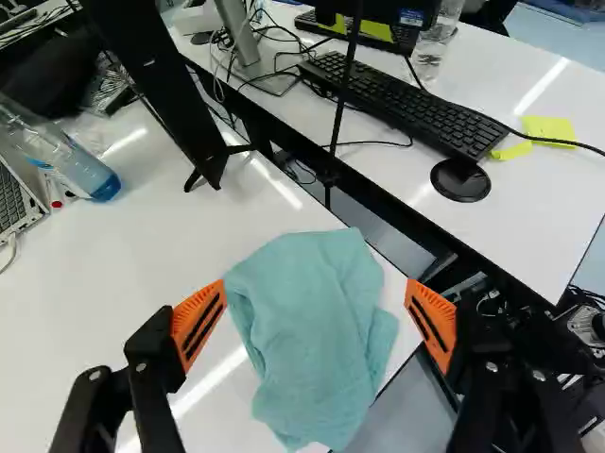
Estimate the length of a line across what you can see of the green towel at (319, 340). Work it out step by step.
Actual span ≈ 18.2 cm
Edges: (249, 356), (397, 323)
Span in pixels = √((397 - 249)² + (356 - 323)²) = 152 px
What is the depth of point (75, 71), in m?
0.552
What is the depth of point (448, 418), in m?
0.814
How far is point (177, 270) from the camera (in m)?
0.339
